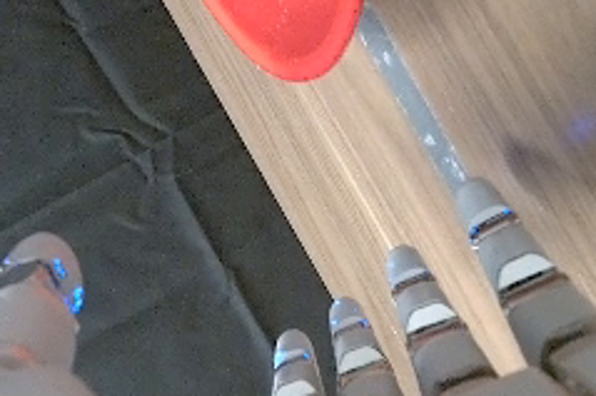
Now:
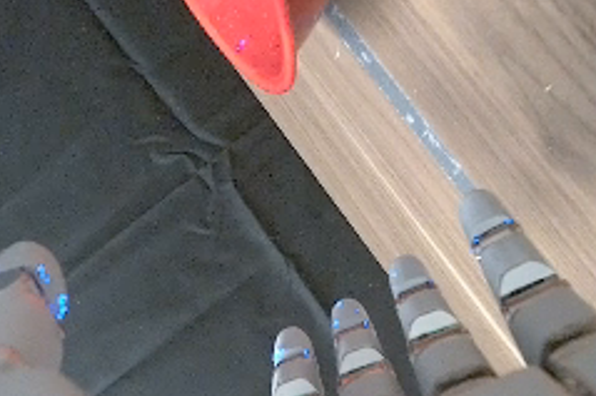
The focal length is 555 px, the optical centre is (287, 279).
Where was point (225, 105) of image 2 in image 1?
[173, 89]
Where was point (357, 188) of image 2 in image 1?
[323, 204]
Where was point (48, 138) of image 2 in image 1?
out of view
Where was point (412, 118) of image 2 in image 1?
[434, 139]
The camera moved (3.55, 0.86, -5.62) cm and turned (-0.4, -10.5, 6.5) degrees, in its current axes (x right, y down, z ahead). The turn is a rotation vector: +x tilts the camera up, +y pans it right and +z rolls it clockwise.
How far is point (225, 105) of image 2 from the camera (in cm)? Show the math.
In image 1: (173, 89)
Lens distortion: small, but non-square pixels can throw off triangulation
Depth ≈ 54.9 cm
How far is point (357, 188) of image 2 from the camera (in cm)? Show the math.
In image 1: (323, 204)
Lens distortion: small, but non-square pixels can throw off triangulation
Depth ≈ 44.5 cm
